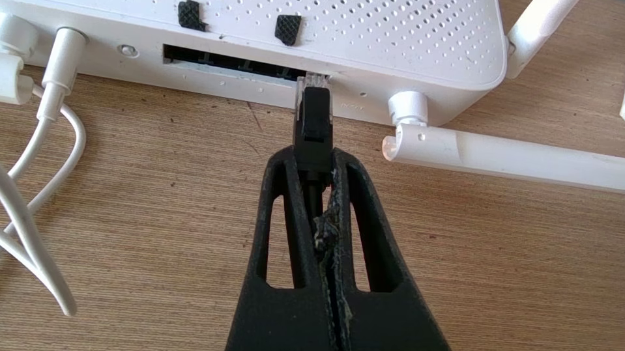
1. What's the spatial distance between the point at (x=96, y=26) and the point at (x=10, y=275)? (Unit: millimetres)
Approximately 86 mm.
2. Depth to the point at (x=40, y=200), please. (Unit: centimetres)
Its depth is about 13.5 cm.
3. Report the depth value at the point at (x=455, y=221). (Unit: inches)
It's about 7.5 in away.
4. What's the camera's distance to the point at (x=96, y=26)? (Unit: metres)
About 0.135 m from the camera.
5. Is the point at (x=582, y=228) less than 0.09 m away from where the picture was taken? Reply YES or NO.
NO
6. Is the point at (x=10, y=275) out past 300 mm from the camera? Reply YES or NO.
NO
